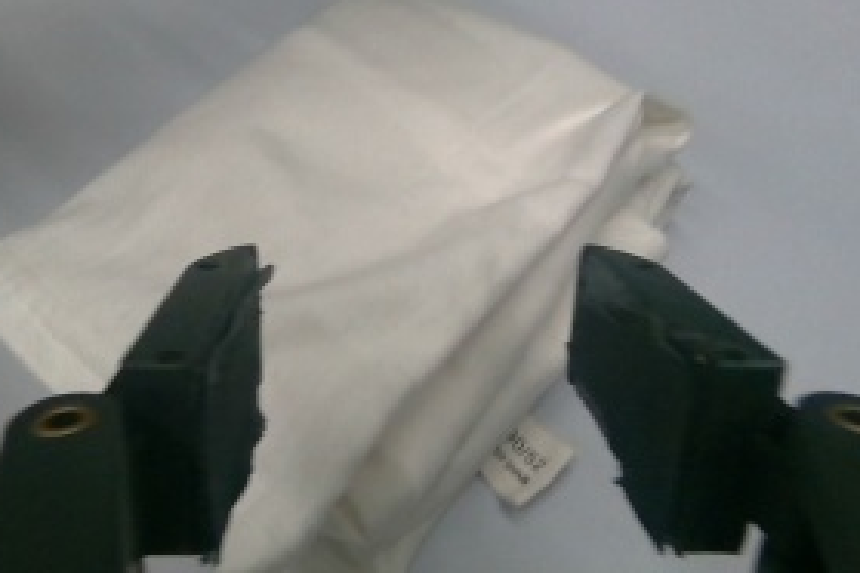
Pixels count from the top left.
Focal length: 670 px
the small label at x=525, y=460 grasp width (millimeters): 14
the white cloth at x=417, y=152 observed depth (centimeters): 19.2
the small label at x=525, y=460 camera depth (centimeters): 16.5
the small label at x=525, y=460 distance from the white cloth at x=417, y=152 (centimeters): 8.8
